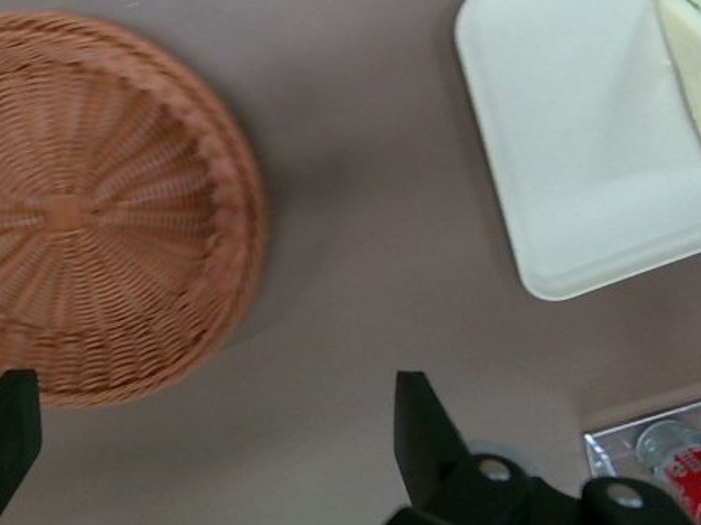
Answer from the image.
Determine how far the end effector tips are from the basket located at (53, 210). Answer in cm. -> 33.0 cm
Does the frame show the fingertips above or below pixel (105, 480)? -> above
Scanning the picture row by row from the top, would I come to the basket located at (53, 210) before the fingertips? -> yes
